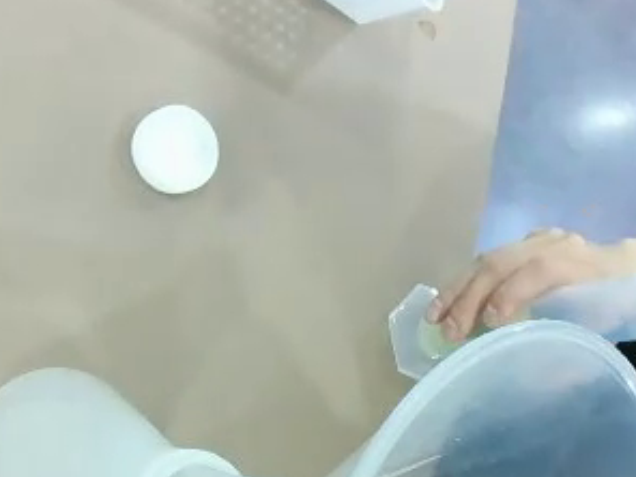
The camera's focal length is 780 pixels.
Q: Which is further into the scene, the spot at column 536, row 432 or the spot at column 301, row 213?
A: the spot at column 301, row 213
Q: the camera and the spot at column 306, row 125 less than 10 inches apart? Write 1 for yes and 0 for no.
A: 0
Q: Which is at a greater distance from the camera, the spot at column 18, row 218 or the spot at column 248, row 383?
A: the spot at column 248, row 383
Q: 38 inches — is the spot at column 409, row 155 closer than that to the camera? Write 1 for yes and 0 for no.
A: 1
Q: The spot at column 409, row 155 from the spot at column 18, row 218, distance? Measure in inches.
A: 12.2 inches
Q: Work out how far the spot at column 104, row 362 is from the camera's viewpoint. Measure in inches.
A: 16.8 inches
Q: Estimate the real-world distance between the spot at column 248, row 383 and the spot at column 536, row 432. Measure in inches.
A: 12.3 inches
